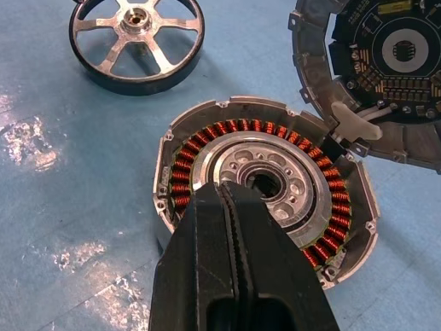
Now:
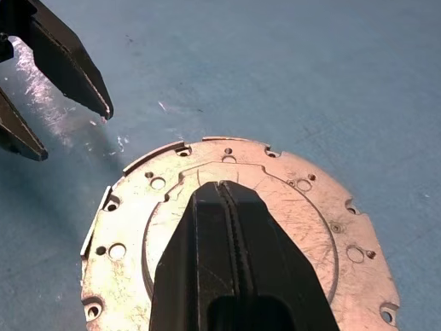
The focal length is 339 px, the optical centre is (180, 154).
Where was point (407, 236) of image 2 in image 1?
[383, 175]
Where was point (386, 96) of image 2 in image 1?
hidden
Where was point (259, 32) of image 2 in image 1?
[244, 4]
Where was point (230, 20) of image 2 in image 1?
out of view
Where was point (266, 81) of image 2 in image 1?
[257, 49]
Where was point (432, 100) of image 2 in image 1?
hidden
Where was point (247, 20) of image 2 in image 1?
out of view
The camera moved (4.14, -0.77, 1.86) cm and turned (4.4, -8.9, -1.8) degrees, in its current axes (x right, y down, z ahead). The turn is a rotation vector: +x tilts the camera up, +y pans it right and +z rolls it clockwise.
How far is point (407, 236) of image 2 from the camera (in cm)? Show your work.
Match in image 1: (383, 175)
Lens distortion: small
Without the rotation = (383, 175) rotated by (-4.4, 8.9, 1.8) degrees = (464, 214)
Shift in x = 464 - 407 = 57 px
Pixels from centre = 464 - 180 = 284 px
Depth = (focal length * move right - pixels from centre * move ahead) / shift = (339 * 4.14 - 284 * 1.86) / 57 = (1403.46 - 528.24) / 57 = 875.22 / 57 = 15.4 cm
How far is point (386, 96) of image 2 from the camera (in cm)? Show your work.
Match in image 1: hidden, so can't triangulate
Depth by eye: about 22.3 cm
